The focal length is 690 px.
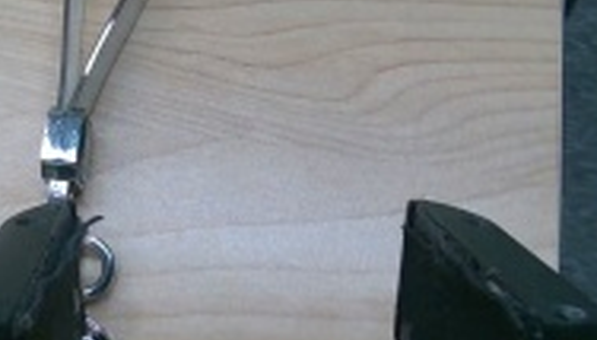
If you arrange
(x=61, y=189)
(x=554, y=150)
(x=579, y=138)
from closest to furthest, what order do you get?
(x=61, y=189)
(x=554, y=150)
(x=579, y=138)

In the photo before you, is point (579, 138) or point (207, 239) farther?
point (579, 138)

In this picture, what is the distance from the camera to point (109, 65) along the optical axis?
180mm

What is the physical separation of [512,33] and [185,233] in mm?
103

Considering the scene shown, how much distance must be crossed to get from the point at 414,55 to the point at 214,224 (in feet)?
0.231

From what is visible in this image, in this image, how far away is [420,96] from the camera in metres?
0.190

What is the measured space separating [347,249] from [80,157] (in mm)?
70

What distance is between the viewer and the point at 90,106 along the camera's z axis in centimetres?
17.5

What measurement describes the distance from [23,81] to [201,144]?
0.165 feet

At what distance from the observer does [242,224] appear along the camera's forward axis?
0.567 feet

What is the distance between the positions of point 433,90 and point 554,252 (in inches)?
1.99

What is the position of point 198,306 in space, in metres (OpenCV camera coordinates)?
(-0.025, 0.033, 0.165)

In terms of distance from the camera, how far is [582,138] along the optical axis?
924 millimetres

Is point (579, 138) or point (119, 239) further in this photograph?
point (579, 138)

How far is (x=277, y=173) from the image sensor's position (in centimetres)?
17.8

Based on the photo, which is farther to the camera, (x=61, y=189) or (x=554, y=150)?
(x=554, y=150)

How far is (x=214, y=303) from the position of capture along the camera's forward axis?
6.54 inches

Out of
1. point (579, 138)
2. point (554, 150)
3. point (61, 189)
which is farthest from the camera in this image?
point (579, 138)

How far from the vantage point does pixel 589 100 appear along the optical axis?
0.939 metres

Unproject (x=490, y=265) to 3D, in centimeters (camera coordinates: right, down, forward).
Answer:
(2.2, 1.1, 8.6)

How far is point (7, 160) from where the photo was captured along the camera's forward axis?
0.552 ft

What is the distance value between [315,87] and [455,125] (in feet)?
0.123

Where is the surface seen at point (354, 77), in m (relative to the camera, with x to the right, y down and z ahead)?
(0.014, -0.024, 0.189)
